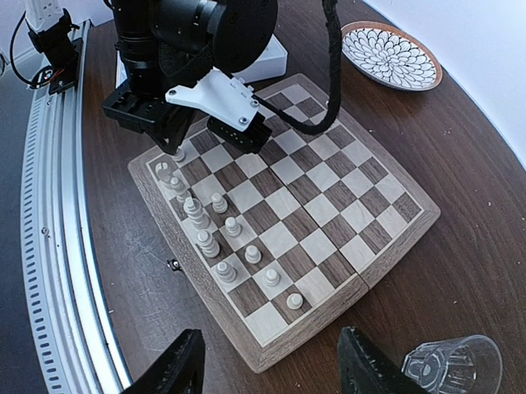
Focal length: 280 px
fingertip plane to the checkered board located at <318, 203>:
8.4 in
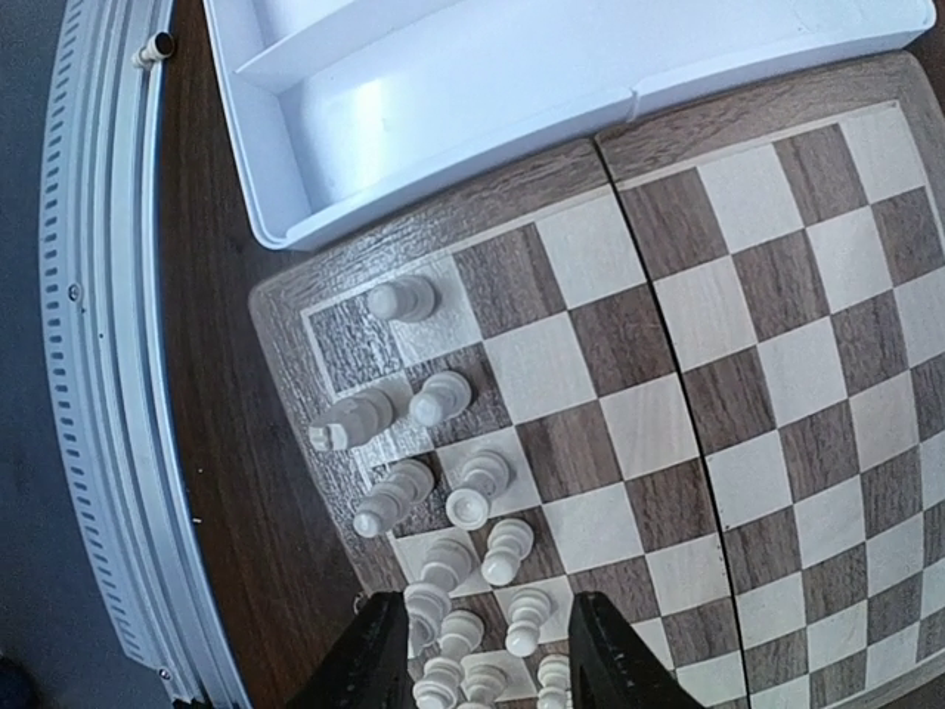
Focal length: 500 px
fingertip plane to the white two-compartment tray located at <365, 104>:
5.8 in
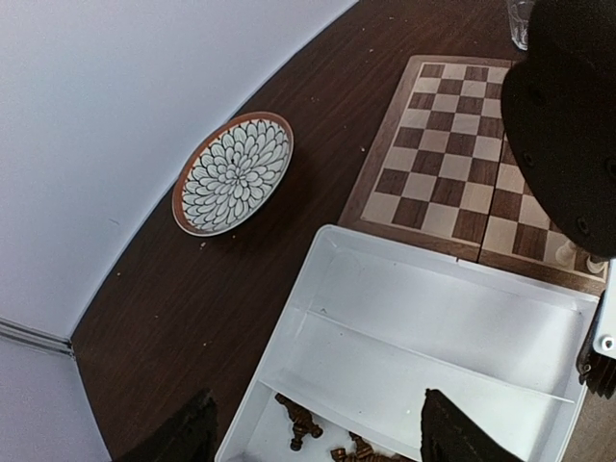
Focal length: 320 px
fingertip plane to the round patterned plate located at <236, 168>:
15.7 in
